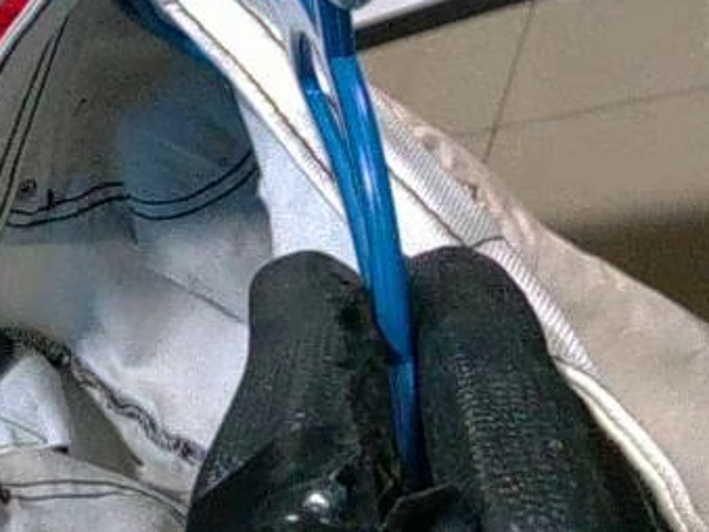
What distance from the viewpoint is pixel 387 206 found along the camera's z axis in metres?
0.09

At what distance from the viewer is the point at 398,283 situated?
3.26 inches

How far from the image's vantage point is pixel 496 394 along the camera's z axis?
6.8 centimetres

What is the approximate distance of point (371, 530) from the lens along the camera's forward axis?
60 millimetres

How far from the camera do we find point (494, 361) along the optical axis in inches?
2.85

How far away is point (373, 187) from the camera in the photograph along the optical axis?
89mm

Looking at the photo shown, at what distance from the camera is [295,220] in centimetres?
12.4

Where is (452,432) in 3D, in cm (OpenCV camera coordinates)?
(0.8, 1.3, 6.6)

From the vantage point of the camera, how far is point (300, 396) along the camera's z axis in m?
0.07

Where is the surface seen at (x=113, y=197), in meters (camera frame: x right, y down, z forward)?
(-0.066, -0.019, 0.231)

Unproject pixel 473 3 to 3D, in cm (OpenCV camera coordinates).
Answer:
(5.1, -11.2, 35.5)

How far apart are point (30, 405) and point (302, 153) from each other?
0.20 meters

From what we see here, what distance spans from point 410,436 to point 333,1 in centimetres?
4.2

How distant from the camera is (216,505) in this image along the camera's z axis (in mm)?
63
